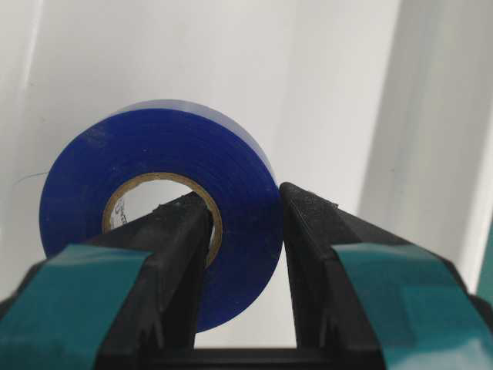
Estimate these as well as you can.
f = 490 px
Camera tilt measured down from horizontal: 88°
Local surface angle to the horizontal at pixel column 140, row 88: 0°
